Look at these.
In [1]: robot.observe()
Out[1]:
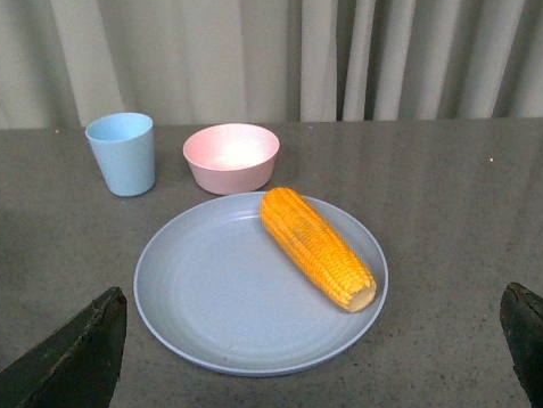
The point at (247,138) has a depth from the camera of 24.3 inches.
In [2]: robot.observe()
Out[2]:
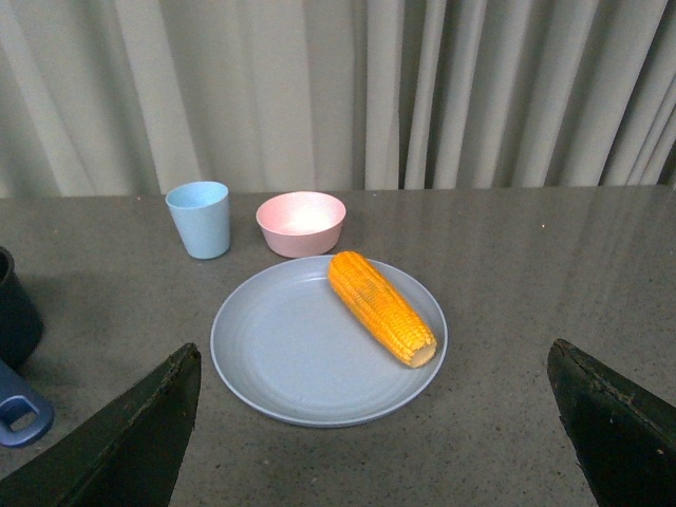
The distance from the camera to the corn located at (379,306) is 16.0 inches.
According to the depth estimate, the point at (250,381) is 15.0 inches from the camera.
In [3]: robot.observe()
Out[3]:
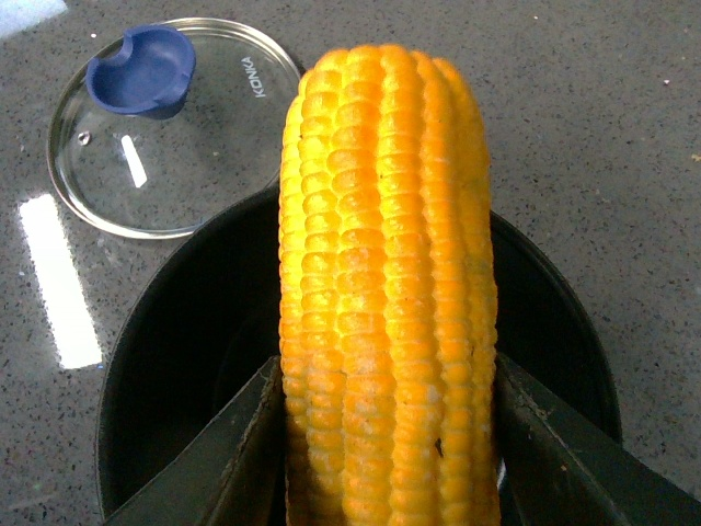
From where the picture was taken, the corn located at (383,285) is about 3.3 inches away.
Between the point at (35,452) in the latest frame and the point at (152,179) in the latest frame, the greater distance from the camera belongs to the point at (152,179) in the latest frame.
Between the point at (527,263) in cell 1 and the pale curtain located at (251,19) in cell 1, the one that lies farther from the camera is the pale curtain located at (251,19) in cell 1.
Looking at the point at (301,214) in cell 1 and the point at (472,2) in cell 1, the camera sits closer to the point at (301,214) in cell 1.
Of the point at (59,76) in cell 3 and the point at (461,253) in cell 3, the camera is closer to the point at (461,253) in cell 3.
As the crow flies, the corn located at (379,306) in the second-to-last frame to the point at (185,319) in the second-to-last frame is 8.6 inches.
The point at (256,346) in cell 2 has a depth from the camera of 16.5 inches.
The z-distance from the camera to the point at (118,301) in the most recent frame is 9.6 inches.
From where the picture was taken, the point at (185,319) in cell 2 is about 18.2 inches away.
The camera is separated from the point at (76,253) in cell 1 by 18.8 inches.
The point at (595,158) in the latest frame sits 10.8 inches from the camera.
